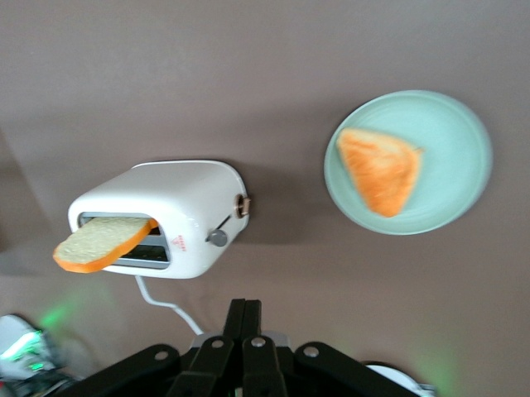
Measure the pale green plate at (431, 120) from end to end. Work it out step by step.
True size ≈ 19.9 cm
Opposite edges: (385, 95), (430, 229)
Size in pixels = √((430 − 385)² + (229 − 95)²) = 141 px
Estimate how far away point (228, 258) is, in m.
0.61
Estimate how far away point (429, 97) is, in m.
0.39
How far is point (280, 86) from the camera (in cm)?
45.1
